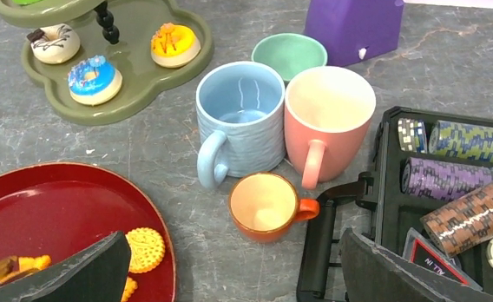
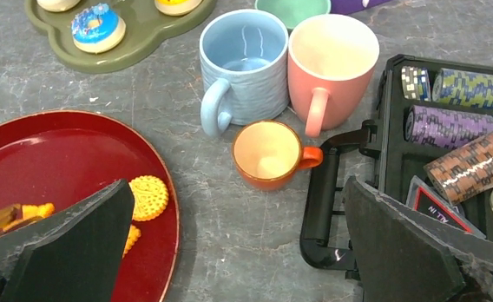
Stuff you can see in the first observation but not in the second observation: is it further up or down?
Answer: Up.
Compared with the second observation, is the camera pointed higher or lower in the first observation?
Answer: Higher.
